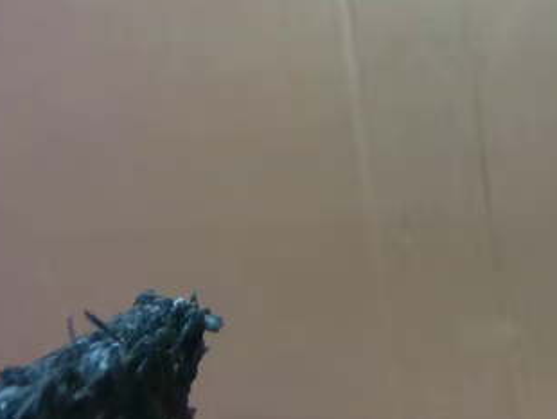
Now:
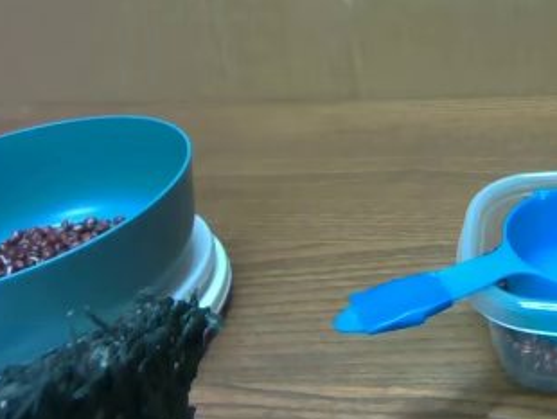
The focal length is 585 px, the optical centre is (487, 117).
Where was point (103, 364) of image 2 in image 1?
on the gripper
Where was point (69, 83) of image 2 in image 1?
[251, 406]
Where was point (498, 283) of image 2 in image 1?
out of view
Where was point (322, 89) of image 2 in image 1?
[484, 418]
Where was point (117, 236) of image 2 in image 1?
out of view
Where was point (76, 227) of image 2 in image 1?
out of view
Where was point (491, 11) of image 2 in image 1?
out of view
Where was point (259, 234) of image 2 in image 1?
out of view
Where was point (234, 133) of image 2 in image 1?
out of view
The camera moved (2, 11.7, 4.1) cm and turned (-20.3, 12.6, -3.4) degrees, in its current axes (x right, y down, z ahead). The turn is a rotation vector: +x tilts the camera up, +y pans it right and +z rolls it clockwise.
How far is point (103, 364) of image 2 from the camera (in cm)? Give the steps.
In image 1: it moves with the camera, so can't triangulate
Depth ≈ 7.1 cm
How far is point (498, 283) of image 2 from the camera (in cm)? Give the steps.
In image 1: out of view, so can't triangulate
Depth ≈ 26.7 cm
